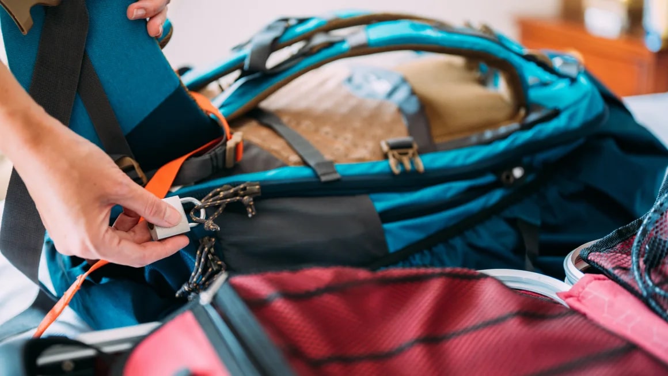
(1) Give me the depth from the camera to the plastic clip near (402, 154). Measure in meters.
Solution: approximately 0.873 meters
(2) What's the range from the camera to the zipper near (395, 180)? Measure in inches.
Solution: approximately 33.6 inches
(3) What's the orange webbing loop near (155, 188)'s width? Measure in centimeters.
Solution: approximately 1.7 centimeters
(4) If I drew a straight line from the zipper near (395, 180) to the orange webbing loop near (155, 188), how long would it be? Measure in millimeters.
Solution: approximately 252 millimeters
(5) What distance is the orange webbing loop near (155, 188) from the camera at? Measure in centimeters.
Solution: approximately 76.4 centimeters
